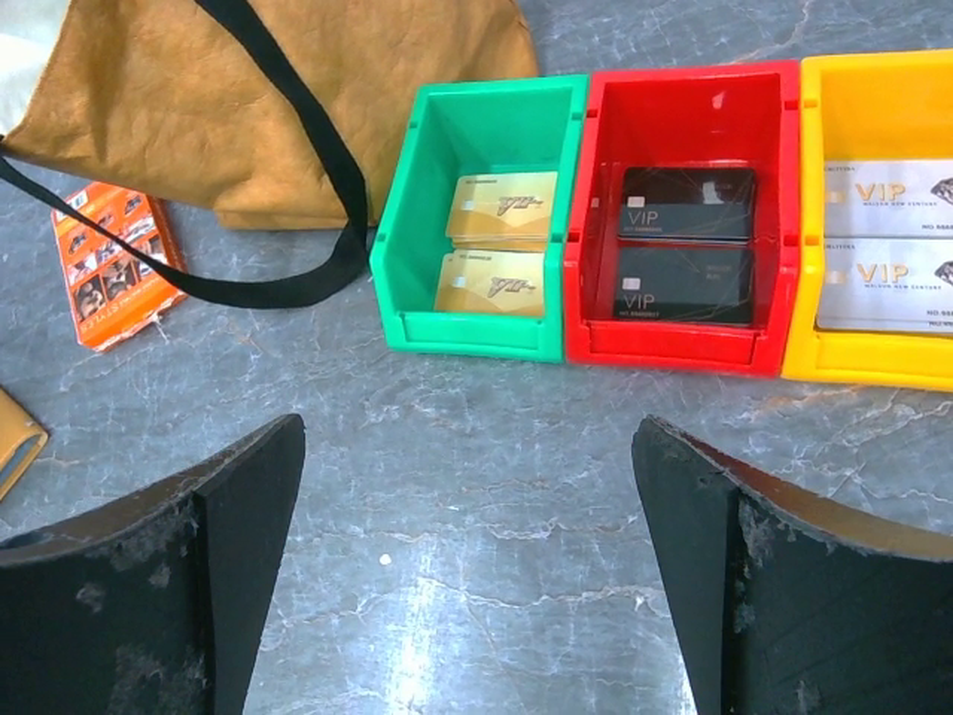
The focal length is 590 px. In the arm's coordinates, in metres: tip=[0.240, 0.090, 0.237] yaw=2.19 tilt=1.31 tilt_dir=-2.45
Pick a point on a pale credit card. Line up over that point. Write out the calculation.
Pale credit card: pixel (874, 200)
Spot straight below the gripper: (572, 533)
Error right in the image ≈ 0.206 m
Error up in the image ≈ 0.189 m
Image right, in the arm's axes = (cos(yaw), sin(yaw)) = (cos(2.19), sin(2.19)) = (-0.580, 0.814)
Image up, in the arm's axes = (-sin(yaw), cos(yaw)) = (-0.814, -0.580)
Move = error right · image right + error up · image up = 0.206 · (-0.580, 0.814) + 0.189 · (-0.814, -0.580) = (-0.273, 0.058) m
Goal = tip + move = (0.240, 0.090) + (-0.273, 0.058) = (-0.033, 0.148) m
Length of the move = √((-0.273)² + 0.058²) = 0.279 m
Lined up before moving (within 0.02 m)? 0.279 ≥ 0.02, so no
